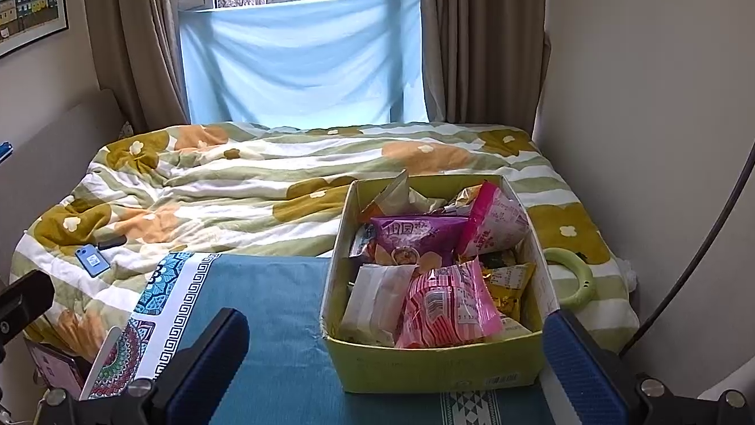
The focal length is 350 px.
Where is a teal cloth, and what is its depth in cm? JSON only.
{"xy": [291, 394], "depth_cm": 38.0}
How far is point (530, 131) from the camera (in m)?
1.47
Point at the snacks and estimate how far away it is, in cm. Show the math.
Position in the image: (439, 280)
Opposite edges: (403, 317), (492, 298)
Apparent size = √((492 - 403)² + (317 - 298)²) = 91 px
Actual size ≈ 9.1 cm
Depth = focal length · actual size / apparent size = 350 · 9.1 / 91 = 35.0 cm
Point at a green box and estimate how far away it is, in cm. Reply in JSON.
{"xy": [439, 371], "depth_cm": 33.3}
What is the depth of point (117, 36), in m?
1.04
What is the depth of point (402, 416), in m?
0.35
